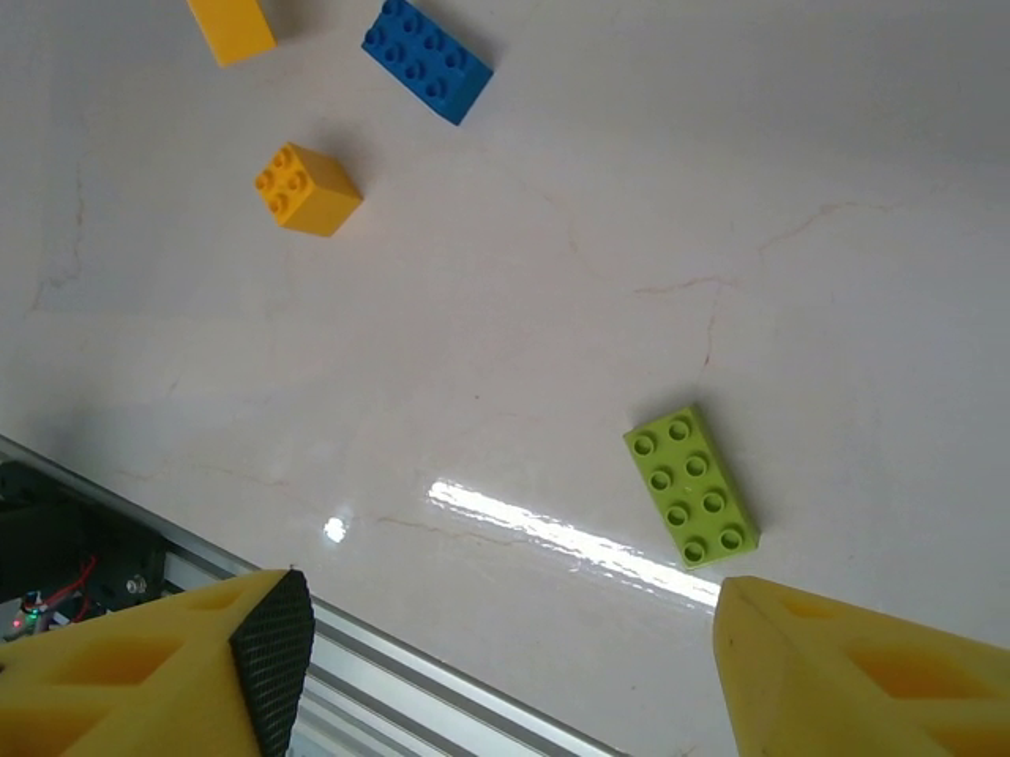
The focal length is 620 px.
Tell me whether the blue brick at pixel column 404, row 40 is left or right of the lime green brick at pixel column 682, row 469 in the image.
Left

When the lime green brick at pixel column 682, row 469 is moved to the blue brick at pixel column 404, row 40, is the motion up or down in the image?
Up

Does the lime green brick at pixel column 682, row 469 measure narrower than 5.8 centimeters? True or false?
True

